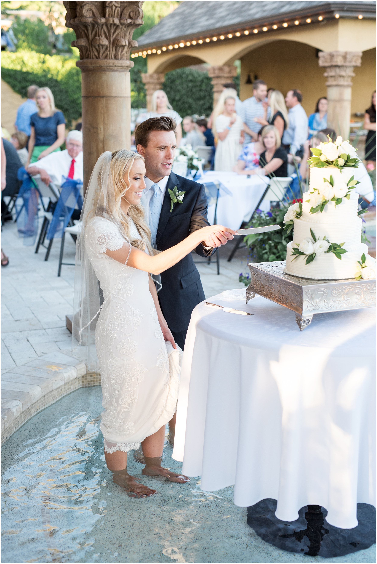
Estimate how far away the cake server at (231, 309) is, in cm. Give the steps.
Edge pixels: (203, 303), (250, 315)
Actual span ≈ 21.9 cm
Span in pixels = sqrt((250 - 203)^2 + (315 - 303)^2) = 49 px
Focal length ≈ 580 px
Distance = focal length * actual span / span in pixels = 580 * 21.9 / 49 = 259.2 cm
